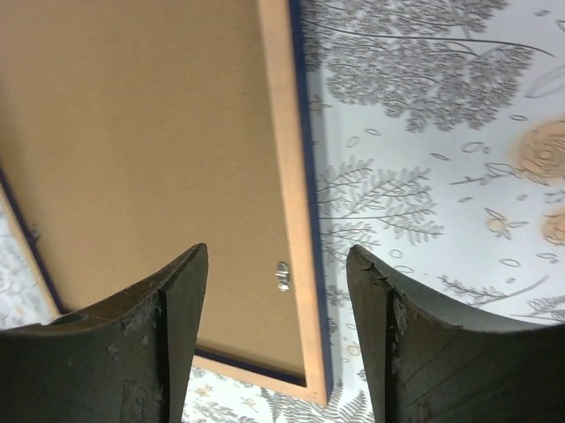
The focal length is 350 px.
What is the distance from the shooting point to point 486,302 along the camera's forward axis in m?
0.198

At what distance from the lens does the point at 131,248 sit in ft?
1.045

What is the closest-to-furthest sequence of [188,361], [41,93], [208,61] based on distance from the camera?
[188,361], [208,61], [41,93]

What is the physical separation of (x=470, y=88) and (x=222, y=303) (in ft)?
0.774

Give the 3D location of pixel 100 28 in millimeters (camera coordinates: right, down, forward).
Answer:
(-124, -126, 234)

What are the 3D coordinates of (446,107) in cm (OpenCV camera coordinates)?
(8.1, -5.1, 16.8)

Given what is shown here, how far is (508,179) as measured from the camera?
169 mm

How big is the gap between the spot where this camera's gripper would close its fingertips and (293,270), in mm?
91

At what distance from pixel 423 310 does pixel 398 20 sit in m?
0.142

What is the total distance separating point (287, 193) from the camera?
0.218 metres

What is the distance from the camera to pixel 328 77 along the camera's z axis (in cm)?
18.5

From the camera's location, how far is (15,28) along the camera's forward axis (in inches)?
10.53

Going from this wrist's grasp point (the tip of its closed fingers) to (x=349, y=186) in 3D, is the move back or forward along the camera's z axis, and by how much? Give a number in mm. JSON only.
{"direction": "forward", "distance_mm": 56}

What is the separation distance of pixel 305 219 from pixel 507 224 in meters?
0.109

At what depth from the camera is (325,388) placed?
268mm

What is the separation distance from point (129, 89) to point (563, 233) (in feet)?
0.909

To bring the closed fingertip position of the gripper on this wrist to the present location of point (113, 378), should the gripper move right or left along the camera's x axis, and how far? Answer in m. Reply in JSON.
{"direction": "left", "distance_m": 0.029}

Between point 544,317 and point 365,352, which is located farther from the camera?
point 544,317

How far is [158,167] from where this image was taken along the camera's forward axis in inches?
10.36

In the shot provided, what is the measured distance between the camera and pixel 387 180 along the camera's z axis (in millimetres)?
194

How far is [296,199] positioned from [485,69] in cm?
11.8

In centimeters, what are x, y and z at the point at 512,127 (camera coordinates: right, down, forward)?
(10.8, -4.0, 16.0)

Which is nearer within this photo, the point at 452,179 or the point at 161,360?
the point at 161,360

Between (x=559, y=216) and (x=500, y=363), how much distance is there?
0.157m

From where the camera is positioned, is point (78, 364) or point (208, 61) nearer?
point (78, 364)

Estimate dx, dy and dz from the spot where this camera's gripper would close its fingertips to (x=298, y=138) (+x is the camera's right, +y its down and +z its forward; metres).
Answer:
(0.012, -0.060, 0.050)

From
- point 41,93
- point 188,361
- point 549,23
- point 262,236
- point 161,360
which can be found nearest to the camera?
point 161,360
